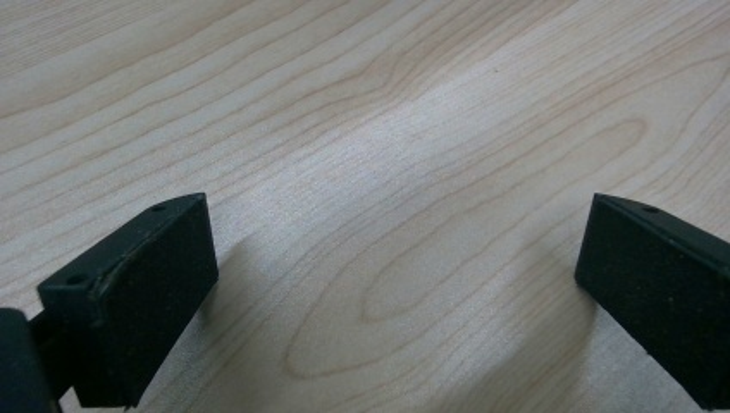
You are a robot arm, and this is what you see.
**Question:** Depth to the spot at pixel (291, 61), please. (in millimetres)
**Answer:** 125

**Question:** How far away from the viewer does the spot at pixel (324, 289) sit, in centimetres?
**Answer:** 9.5

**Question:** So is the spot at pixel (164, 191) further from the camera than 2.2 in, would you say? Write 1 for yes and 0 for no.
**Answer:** 1

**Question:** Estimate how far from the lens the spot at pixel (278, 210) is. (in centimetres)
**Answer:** 10.3

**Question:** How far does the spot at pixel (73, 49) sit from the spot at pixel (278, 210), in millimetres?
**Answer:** 97

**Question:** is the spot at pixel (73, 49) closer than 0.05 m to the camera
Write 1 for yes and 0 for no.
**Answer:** 0

